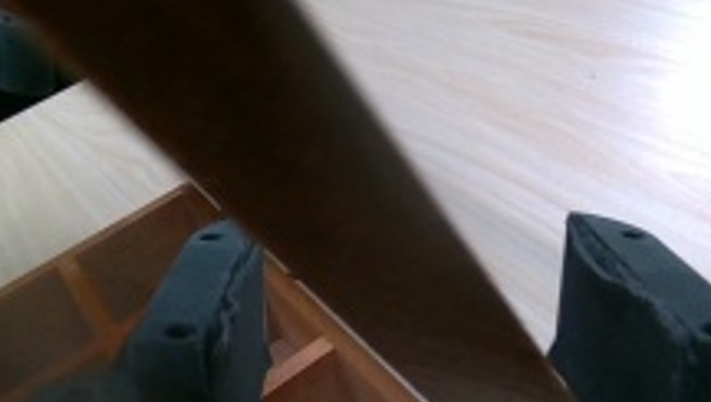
Q1. Would you say the spot at (584, 186) lies more than 20 inches from where the camera is? Answer yes or no.
A1. No

Q2. am i right that the spot at (478, 67) is further from camera than the spot at (376, 383)
Answer yes or no.
A2. Yes

Q3. The spot at (683, 90) or the spot at (706, 215): which one is farther away from the camera?
A3. The spot at (683, 90)

Q4. Depth to the spot at (44, 370), please. (in inches)
A4. 12.1 inches

